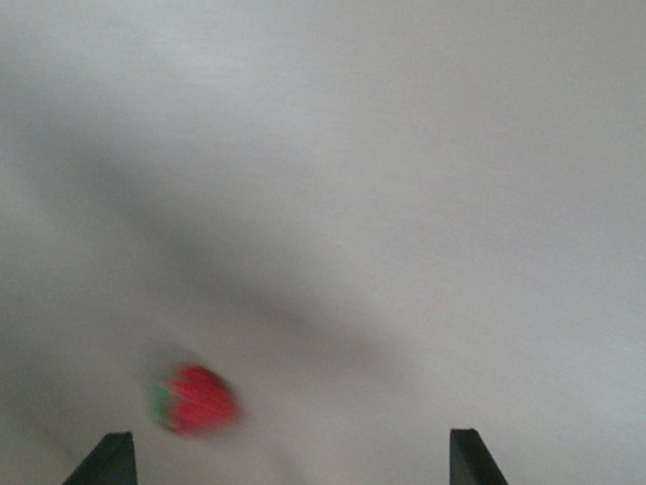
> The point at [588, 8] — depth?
224 millimetres
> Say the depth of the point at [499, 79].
228 millimetres
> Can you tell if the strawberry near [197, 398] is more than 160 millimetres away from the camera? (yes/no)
yes
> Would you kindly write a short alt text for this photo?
A blurry strawberry rests on a plain pale surface, with two dark gripper tips at the bottom edge.
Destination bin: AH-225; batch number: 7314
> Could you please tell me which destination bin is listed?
Bin AH-225
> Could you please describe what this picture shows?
It shows a blurred red strawberry with a green top on a pale, softly shadowed surface, seen from above a gripper with two dark tips.
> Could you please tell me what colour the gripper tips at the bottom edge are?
The gripper tips are black.
